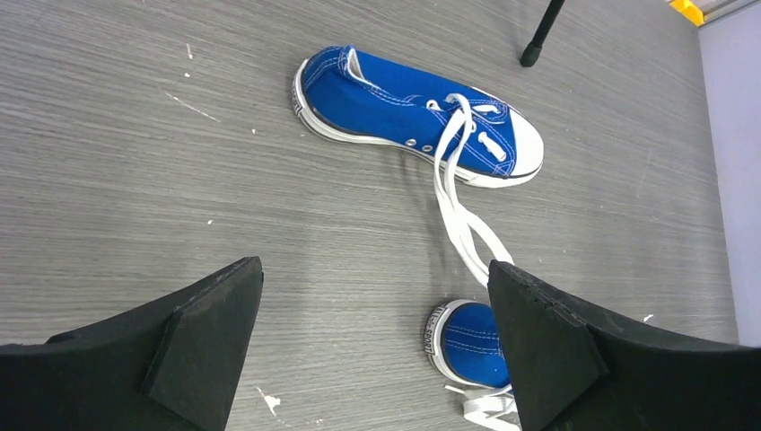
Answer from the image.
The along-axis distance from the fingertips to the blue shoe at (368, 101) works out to 15.3 centimetres.
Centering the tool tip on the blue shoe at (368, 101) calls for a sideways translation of 0.5 centimetres left.
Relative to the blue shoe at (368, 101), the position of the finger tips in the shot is lower.
